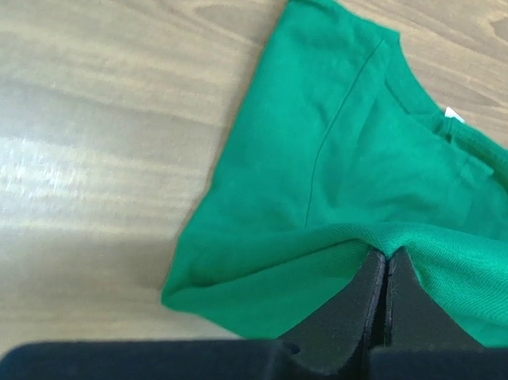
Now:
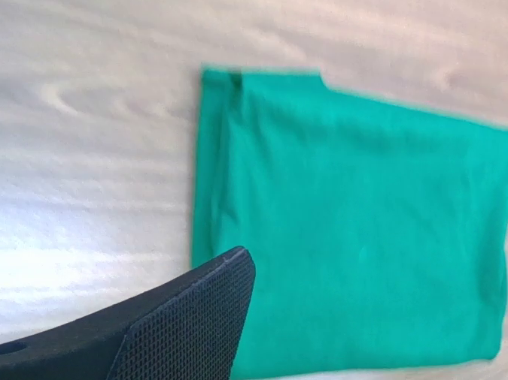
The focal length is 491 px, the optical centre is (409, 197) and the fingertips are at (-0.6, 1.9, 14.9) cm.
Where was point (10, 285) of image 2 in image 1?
[10, 174]
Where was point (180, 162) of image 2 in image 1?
[207, 71]
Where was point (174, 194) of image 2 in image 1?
[198, 104]
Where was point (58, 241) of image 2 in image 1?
[66, 135]
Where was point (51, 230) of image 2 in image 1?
[60, 123]
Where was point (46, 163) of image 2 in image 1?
[57, 46]
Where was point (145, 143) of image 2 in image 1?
[169, 42]
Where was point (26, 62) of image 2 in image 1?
out of view
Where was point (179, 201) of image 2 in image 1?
[203, 113]
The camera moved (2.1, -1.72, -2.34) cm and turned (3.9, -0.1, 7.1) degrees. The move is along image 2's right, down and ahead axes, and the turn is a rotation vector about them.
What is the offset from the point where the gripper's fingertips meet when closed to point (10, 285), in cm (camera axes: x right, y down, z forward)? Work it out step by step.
In image 1: (10, 174)
Lens distortion: small
With the camera's turn undone = (10, 174) rotated by (-3.9, 0.1, -7.1) degrees = (13, 257)
Shift in y = 257 - 285 = -28 px
Pixels from centre = 257 - 197 = 60 px
Depth = (focal length · move down - pixels from centre · move ahead) / shift = (491 · (-1.72) - 60 · (-2.34)) / (-28) = (-844.52 - (-140.4)) / (-28) = -704.12 / (-28) = 25.1 cm
Right of the camera ≈ -20.7 cm
Down from the camera ≈ 4.6 cm
From the fingertips = (right, down, depth) - fingertips = (-20.7, 4.6, 25.1) - (-0.6, 1.9, 14.9) = (-20.1, 2.7, 10.2) cm
Between the fingers? no
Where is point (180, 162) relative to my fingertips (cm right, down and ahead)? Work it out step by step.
In image 1: (207, 71)
Lens distortion: small
With the camera's turn undone = (207, 71) rotated by (-3.9, 0.1, -7.1) degrees = (199, 131)
Shift in y = 131 - 162 = -31 px
Pixels from centre = 131 - 197 = -66 px
Depth = (focal length · move down - pixels from centre · move ahead) / shift = (491 · (-1.72) - (-66) · (-2.34)) / (-31) = (-844.52 - 154.44) / (-31) = -998.96 / (-31) = 32.2 cm
Right of the camera = (x - centre x) · depth / focal length = (180 - 409) · 32.2 / 491 = -15.0 cm
Down from the camera = (y - centre y) · depth / focal length = (162 - 197) · 32.2 / 491 = -2.3 cm
From the fingertips = (right, down, depth) - fingertips = (-15.0, -2.3, 32.2) - (-0.6, 1.9, 14.9) = (-14.4, -4.2, 17.3) cm
Between the fingers? no
